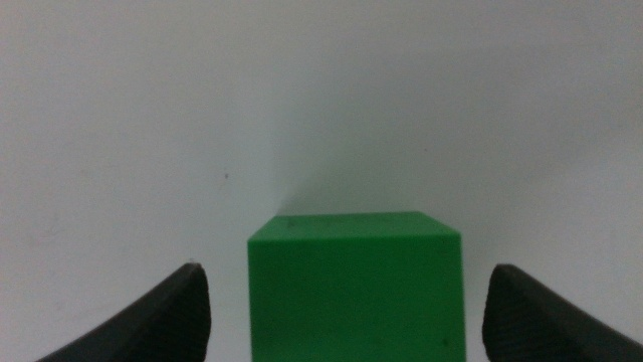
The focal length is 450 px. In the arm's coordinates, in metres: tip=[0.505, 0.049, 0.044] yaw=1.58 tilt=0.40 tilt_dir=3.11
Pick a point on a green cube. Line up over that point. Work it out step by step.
Green cube: at (355, 287)
Going straight down, the gripper lands at: (342, 305)
Offset right in the picture: about 0.001 m
Offset up in the picture: about 0.008 m
Picture right, in the arm's axes = (cos(yaw), sin(yaw)) = (cos(1.58), sin(1.58)) = (-0.009, 1.000)
Picture up, in the arm's axes = (-sin(yaw), cos(yaw)) = (-1.000, -0.009)
Move = offset right * picture right + offset up * picture up = 0.001 * (-0.009, 1.000) + 0.008 * (-1.000, -0.009) = (-0.008, 0.001) m
Goal = tip + move = (0.505, 0.049) + (-0.008, 0.001) = (0.497, 0.050) m
Distance to move = sqrt((-0.008)^2 + 0.001^2) = 0.008 m
Lined up already (within 0.02 m)? 0.008 < 0.02, so yes
